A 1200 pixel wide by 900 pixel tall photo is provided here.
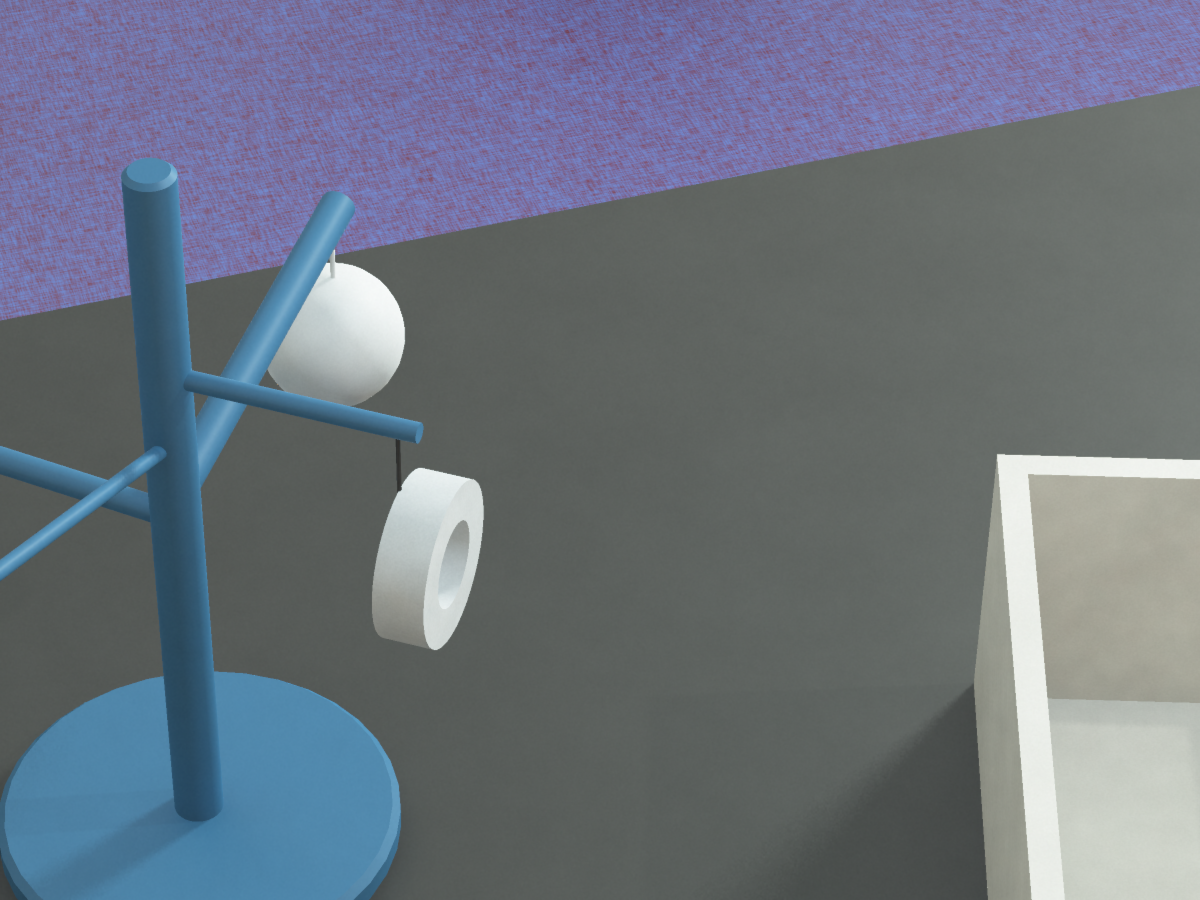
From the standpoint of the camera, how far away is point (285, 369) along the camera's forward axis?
1466 millimetres

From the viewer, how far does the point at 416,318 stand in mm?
1710

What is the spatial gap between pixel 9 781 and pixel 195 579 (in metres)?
0.148

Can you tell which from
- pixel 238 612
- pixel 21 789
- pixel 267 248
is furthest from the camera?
pixel 267 248

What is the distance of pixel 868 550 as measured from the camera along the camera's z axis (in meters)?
1.593

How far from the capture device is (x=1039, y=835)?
1.300 meters

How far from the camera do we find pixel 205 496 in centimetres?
161.4

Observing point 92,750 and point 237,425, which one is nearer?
point 92,750

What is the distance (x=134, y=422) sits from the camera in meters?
1.651

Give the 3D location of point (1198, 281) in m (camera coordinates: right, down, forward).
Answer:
(0.273, -0.077, 1.738)

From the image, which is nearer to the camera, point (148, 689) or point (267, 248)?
point (148, 689)

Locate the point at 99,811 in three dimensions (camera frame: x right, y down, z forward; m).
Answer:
(-0.191, 0.138, 1.451)

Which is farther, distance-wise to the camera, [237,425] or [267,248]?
[267,248]

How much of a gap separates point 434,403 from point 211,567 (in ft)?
0.461

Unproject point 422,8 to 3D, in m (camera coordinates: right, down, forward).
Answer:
(-0.163, -0.406, 3.501)

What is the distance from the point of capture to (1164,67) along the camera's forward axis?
11.290 feet

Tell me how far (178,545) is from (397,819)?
0.528 feet

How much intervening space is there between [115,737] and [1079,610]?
0.380 m

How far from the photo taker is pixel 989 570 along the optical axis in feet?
4.836

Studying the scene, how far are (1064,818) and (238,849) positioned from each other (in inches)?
12.50

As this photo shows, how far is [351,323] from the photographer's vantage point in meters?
1.458

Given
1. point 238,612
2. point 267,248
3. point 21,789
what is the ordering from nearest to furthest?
point 21,789, point 238,612, point 267,248

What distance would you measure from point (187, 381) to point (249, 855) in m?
0.214
